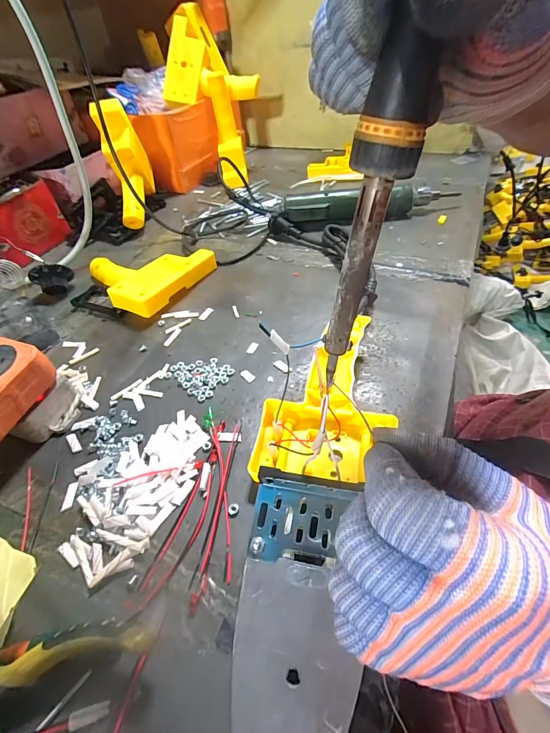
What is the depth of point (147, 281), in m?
0.42
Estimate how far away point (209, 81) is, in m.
0.56
